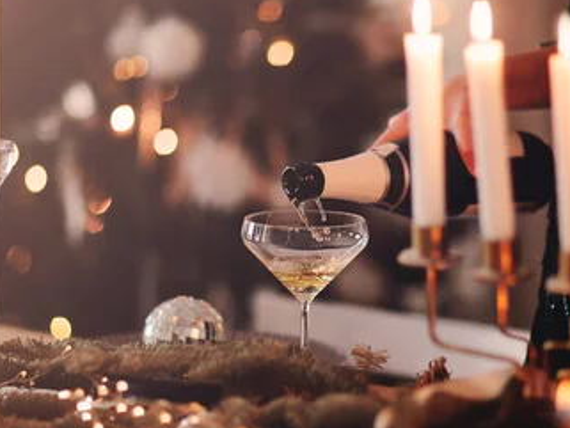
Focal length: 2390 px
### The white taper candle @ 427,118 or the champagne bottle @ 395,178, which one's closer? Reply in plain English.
the white taper candle

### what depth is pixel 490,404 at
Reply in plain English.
It's 1.55 metres away.

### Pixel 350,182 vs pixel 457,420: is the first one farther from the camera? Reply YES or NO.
YES

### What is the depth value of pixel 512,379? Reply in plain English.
1.53 metres.

